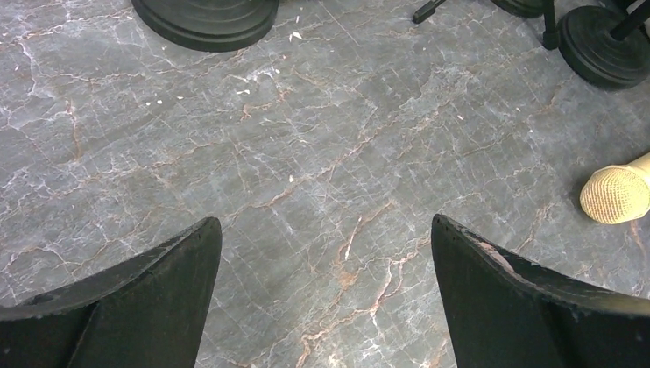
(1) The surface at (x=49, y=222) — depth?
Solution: 8.4 inches.
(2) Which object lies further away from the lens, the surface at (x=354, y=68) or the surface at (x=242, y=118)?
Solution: The surface at (x=354, y=68).
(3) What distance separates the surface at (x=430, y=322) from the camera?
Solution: 10.3 inches.
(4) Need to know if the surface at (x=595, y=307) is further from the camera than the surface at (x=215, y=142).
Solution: No.
